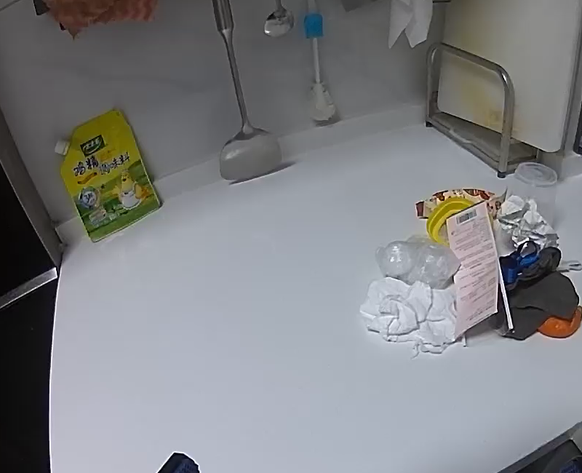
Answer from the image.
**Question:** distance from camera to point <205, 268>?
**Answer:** Roughly 55.0cm.

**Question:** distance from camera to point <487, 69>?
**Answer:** Roughly 57.9cm.

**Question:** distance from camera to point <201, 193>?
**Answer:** Roughly 70.8cm.

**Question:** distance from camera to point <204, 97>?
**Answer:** Roughly 65.6cm.

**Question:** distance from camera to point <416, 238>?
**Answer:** Roughly 51.1cm.

